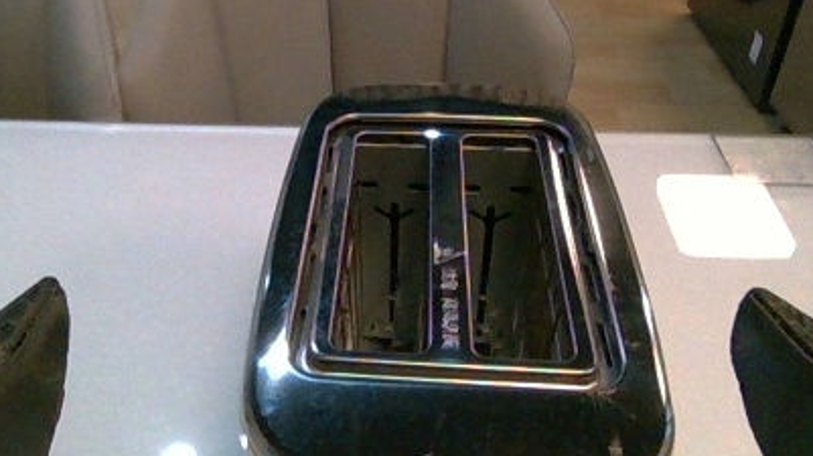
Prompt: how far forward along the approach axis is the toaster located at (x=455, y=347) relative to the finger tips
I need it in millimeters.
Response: 141 millimeters.

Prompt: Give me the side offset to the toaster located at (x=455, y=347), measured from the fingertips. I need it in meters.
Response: 0.036 meters right.

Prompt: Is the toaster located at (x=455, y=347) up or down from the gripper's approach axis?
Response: Down.

